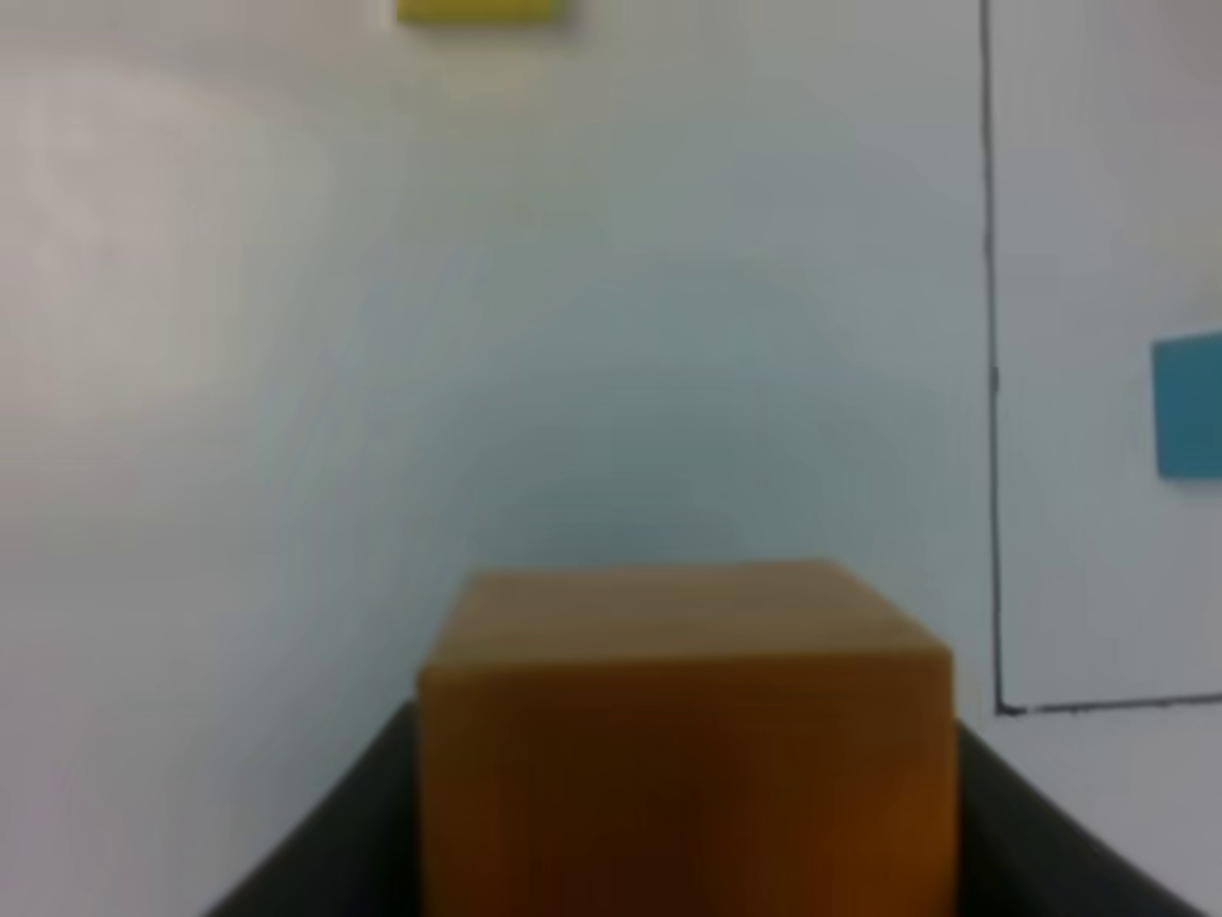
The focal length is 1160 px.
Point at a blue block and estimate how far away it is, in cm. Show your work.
Location: (1190, 362)
Edge pixels: (1187, 339), (1187, 478)
Size in the image = 478 - 339 = 139 px
Actual size ≈ 3.8 cm
Depth = focal length * actual size / size in the image = 1160 * 3.8 / 139 = 31.7 cm
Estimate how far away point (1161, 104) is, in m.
0.33
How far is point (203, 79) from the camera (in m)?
0.27
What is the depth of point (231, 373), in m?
0.27
